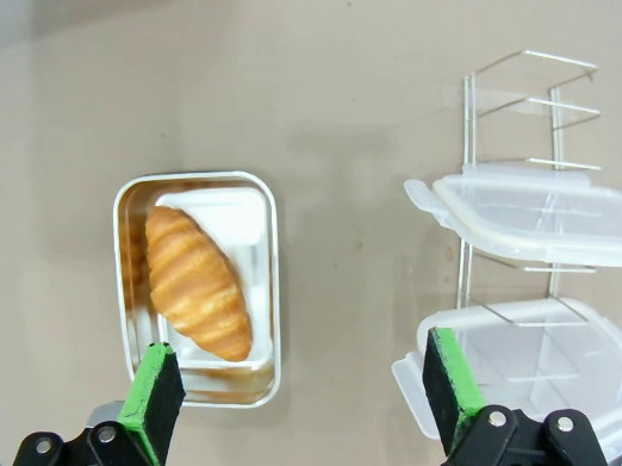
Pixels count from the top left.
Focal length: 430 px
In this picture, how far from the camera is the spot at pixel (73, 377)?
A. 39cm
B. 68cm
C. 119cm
A. 39cm
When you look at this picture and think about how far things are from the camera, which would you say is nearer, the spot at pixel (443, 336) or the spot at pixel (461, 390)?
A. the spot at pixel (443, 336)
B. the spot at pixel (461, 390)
B. the spot at pixel (461, 390)
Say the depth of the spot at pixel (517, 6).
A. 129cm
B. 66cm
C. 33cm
C. 33cm
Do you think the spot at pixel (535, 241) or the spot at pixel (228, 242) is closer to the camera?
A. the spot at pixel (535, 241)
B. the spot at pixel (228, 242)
A. the spot at pixel (535, 241)
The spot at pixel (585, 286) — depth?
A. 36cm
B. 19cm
A. 36cm
